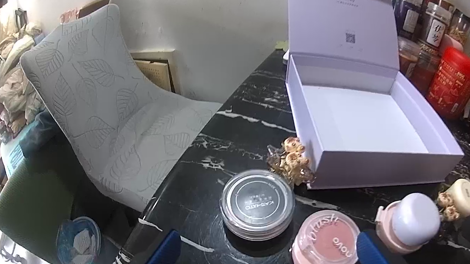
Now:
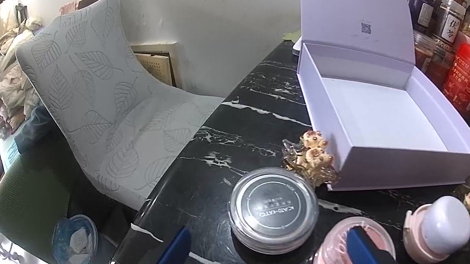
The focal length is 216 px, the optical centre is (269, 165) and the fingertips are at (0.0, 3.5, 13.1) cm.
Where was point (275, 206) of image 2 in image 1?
[258, 201]
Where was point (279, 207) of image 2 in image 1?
[261, 202]
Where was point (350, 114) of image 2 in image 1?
[332, 120]
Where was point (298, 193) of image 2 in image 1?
[278, 191]
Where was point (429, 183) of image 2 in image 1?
[407, 182]
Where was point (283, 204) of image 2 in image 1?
[265, 199]
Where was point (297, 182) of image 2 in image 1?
[277, 181]
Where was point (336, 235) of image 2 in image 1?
[308, 225]
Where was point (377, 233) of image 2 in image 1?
[346, 225]
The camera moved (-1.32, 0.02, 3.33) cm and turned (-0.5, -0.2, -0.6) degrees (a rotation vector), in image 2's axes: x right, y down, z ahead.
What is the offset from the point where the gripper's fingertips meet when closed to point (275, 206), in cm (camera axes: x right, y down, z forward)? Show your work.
Match in image 1: (258, 201)
Lens distortion: small
Corrected for the turn = (258, 201) rotated by (0.5, 0.2, 0.6) degrees = (258, 199)
Parallax in x = 258 − 275 = -17 px
Pixels from centre = 258 − 269 = -11 px
Depth = (focal length × move right − pixels from centre × move ahead) / parallax = (216 × (-1.32) − (-11) × 3.33) / (-17) = (-285.12 − (-36.63)) / (-17) = -248.49 / (-17) = 14.6 cm
Right of the camera = (x − centre x) × depth / focal length = (275 − 269) × 14.6 / 216 = 0.4 cm
Down from the camera = (y − centre y) × depth / focal length = (206 − 165) × 14.6 / 216 = 2.8 cm
Offset = (right, down, depth) − fingertips = (0.4, 2.8, 14.6) − (0.0, 3.5, 13.1) = (0.4, -0.7, 1.5) cm
Between the fingers? no
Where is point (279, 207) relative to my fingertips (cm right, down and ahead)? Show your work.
Match in image 1: (261, 202)
Lens distortion: small
Corrected for the turn = (261, 202) rotated by (0.5, 0.2, 0.6) degrees = (261, 200)
Parallax in x = 261 − 279 = -18 px
Pixels from centre = 261 − 269 = -8 px
Depth = (focal length × move right − pixels from centre × move ahead) / parallax = (216 × (-1.32) − (-8) × 3.33) / (-18) = (-285.12 − (-26.64)) / (-18) = -258.48 / (-18) = 14.4 cm
Right of the camera = (x − centre x) × depth / focal length = (279 − 269) × 14.4 / 216 = 0.7 cm
Down from the camera = (y − centre y) × depth / focal length = (207 − 165) × 14.4 / 216 = 2.8 cm
Offset = (right, down, depth) − fingertips = (0.7, 2.8, 14.4) − (0.0, 3.5, 13.1) = (0.7, -0.7, 1.3) cm
Between the fingers? maybe
